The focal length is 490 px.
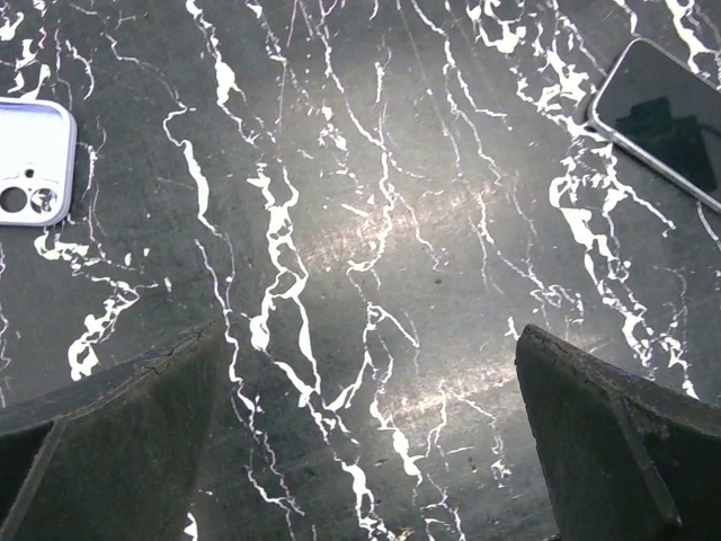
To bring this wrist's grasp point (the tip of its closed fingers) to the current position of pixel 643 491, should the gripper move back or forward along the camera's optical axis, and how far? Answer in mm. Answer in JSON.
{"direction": "back", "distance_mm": 72}

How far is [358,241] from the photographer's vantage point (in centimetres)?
31.0

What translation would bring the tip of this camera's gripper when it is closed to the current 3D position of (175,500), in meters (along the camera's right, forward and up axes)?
(-0.046, -0.036, -0.035)

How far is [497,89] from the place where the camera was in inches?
12.77

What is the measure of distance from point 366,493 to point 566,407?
0.219 metres

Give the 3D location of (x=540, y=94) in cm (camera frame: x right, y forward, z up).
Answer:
(12.2, 32.6, 11.9)

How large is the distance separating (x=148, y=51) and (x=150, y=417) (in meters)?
0.287

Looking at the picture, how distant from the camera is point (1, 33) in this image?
12.21 inches

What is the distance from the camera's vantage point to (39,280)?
298 millimetres

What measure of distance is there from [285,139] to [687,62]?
28.7 cm

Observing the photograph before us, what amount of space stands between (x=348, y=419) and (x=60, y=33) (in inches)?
11.93

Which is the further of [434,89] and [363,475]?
[434,89]

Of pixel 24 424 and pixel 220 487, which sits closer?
pixel 24 424

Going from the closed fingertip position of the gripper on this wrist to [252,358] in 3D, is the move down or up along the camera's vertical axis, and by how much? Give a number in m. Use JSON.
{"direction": "down", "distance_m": 0.035}

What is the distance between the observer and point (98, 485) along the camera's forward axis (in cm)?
8.3

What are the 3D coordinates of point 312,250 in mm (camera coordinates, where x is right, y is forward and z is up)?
(-30, 308, 12)

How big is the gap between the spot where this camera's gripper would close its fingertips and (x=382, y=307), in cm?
15.8

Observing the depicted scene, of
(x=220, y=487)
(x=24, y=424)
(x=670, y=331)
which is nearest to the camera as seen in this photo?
(x=24, y=424)

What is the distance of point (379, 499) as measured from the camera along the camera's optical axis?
29.6cm

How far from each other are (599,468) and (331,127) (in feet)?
0.874

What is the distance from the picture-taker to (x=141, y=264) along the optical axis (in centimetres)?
30.2

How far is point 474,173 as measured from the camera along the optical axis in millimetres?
318

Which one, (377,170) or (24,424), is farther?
(377,170)

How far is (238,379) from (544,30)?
1.010ft

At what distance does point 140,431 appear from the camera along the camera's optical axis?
0.098 m

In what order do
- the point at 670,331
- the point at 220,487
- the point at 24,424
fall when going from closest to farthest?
the point at 24,424 < the point at 220,487 < the point at 670,331

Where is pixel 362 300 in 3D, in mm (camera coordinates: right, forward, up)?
(1, 307, -19)
